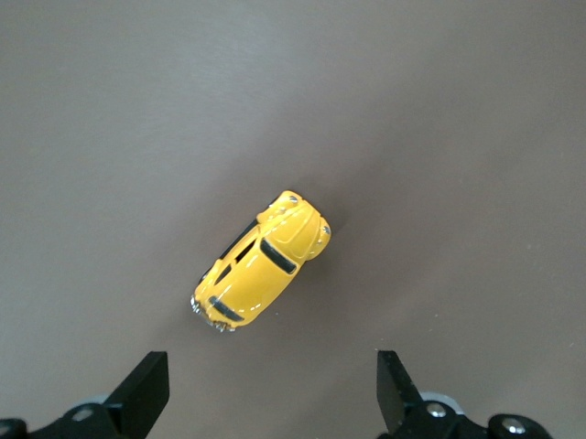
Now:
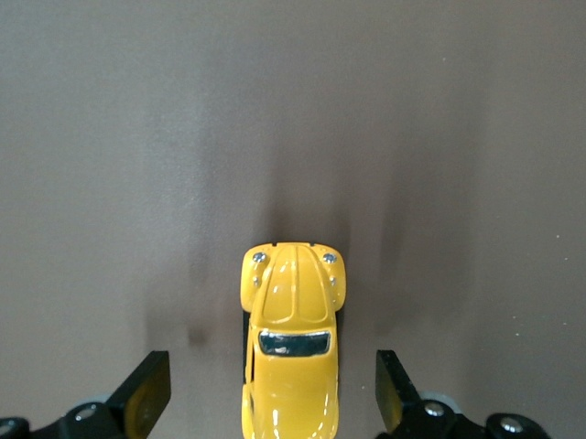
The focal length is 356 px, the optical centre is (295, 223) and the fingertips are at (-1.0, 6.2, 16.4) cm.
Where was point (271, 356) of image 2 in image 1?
[260, 254]
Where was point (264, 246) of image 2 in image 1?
[298, 196]
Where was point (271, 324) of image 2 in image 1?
[273, 239]
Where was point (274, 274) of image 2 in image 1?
[293, 215]
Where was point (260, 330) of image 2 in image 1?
[264, 237]
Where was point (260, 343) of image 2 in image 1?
[259, 243]
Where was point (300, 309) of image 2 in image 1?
[292, 243]
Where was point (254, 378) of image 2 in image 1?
[239, 258]
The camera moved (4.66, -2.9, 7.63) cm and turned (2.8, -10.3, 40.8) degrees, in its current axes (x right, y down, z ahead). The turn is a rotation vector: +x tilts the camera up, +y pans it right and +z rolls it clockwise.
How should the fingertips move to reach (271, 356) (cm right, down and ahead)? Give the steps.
Same point in image 1: (260, 254)
Lens distortion: small
With the camera's turn undone = (260, 254) rotated by (-2.8, 10.3, -40.8) degrees = (354, 264)
Disparity in y = 264 - 356 = -92 px
Pixels from centre = 264 - 223 = 41 px
Depth = (focal length * move down - pixels from centre * move ahead) / disparity = (356 * (-2.9) - 41 * 7.63) / (-92) = (-1032.4 - 312.83) / (-92) = -1345.23 / (-92) = 14.6 cm
Right of the camera = (x - centre x) * depth / focal length = (271 - 295) * 14.6 / 356 = -1.0 cm
Down from the camera = (y - centre y) * depth / focal length = (356 - 223) * 14.6 / 356 = 5.5 cm
From the fingertips = (right, down, depth) - fingertips = (-1.0, 5.5, 14.6) - (-1.0, 6.2, 16.4) = (0.0, -0.7, -1.8) cm
Would the fingertips close on that exact spot? yes
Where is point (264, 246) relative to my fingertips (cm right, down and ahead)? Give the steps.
Same point in image 1: (298, 196)
Lens distortion: small
With the camera's turn undone = (298, 196) rotated by (-2.8, 10.3, -40.8) degrees = (345, 194)
Disparity in x = 345 - 264 = 81 px
Pixels from centre = 345 - 295 = 50 px
Depth = (focal length * move right - pixels from centre * move ahead) / disparity = (356 * 4.66 - 50 * 7.63) / 81 = (1658.96 - 381.5) / 81 = 1277.46 / 81 = 15.8 cm
Right of the camera = (x - centre x) * depth / focal length = (264 - 295) * 15.8 / 356 = -1.4 cm
Down from the camera = (y - centre y) * depth / focal length = (246 - 223) * 15.8 / 356 = 1.0 cm
From the fingertips = (right, down, depth) - fingertips = (-1.4, 1.0, 15.8) - (-1.0, 6.2, 16.4) = (-0.4, -5.2, -0.6) cm
Would the fingertips close on that exact spot? no
